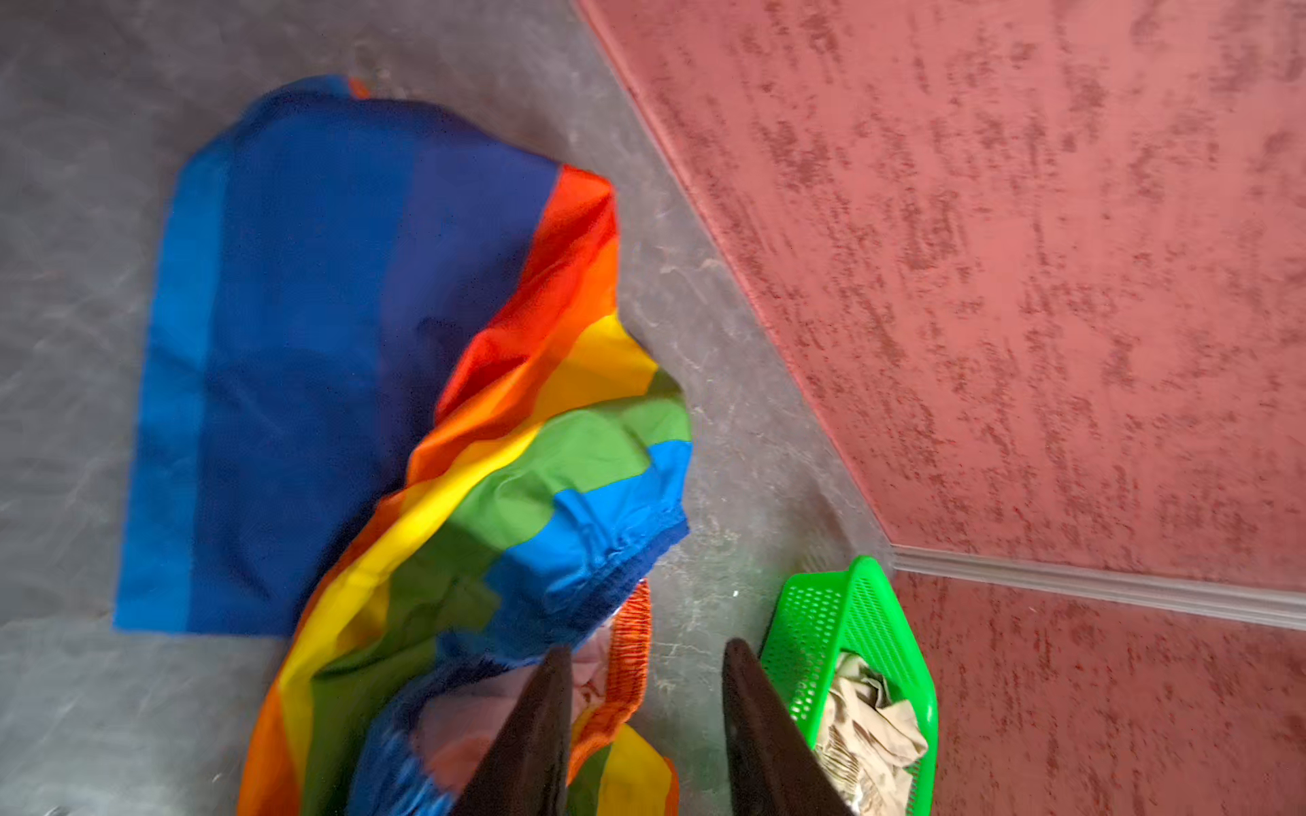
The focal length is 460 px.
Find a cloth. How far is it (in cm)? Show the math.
Pixel: (492, 562)
Edge pixels: (404, 487), (617, 608)
Size in pixels = √((617 - 404)² + (608 - 487)²) = 245 px
Physical size ≈ 14.0 cm
Distance from the camera = focal length × physical size / size in pixels = 460 × 14.0 / 245 = 26.3 cm
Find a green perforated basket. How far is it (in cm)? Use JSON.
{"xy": [836, 610], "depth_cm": 48.2}
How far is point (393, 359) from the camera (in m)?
0.250
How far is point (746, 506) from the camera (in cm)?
53.4
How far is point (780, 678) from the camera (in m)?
0.481
